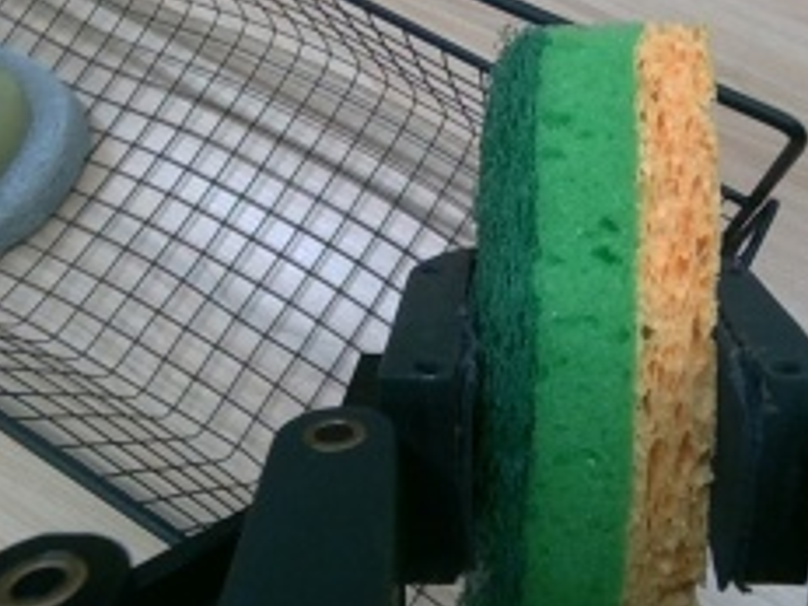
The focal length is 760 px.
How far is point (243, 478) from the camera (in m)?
0.25
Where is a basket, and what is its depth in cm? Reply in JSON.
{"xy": [173, 324], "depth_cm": 27.2}
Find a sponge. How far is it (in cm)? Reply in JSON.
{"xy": [599, 194], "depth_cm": 8.4}
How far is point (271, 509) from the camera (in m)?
0.06
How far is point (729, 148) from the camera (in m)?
0.28
